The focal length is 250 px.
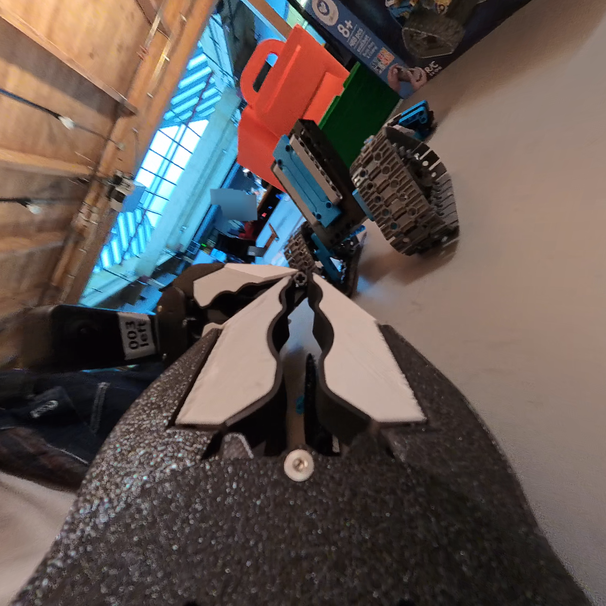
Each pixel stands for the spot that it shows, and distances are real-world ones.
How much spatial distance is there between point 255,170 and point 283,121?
32.2 centimetres

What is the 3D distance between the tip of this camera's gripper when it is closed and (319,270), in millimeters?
118

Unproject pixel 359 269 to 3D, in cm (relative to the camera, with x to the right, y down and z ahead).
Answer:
(6.5, -3.9, 29.4)

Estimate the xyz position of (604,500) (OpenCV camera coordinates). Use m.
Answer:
(0.093, 0.061, 0.078)

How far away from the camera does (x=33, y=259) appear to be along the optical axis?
397.7 cm

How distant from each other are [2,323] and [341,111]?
19.515 feet

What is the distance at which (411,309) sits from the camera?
0.19 meters

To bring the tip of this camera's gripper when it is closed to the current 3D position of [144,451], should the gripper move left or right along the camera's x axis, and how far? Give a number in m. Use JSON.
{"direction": "left", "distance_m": 0.035}

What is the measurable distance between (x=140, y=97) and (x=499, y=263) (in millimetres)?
5709

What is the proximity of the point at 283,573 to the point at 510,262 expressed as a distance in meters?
0.17

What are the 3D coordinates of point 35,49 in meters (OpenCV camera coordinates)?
(-2.775, -2.631, 2.635)

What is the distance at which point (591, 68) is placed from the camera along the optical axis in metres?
0.16

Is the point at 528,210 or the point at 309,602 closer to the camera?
the point at 309,602

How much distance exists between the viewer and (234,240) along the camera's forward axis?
322.8cm

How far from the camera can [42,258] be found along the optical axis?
4.13m

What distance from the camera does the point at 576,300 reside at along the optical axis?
11.0cm

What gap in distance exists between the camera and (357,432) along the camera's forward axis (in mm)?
67

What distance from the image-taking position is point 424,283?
193mm

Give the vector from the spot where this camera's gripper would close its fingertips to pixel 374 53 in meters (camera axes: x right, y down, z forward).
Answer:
(0.118, -0.396, 0.266)

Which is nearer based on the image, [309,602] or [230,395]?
[309,602]

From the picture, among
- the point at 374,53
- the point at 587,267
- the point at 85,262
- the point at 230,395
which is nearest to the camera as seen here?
the point at 230,395

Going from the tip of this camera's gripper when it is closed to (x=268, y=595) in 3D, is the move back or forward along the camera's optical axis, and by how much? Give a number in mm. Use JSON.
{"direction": "back", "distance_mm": 115}

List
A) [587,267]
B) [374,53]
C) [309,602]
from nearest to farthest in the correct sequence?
[309,602] → [587,267] → [374,53]

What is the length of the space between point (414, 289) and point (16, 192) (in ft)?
16.45

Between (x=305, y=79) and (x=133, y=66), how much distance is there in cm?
520.5

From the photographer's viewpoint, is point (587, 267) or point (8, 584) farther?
point (8, 584)

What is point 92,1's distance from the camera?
2889 mm
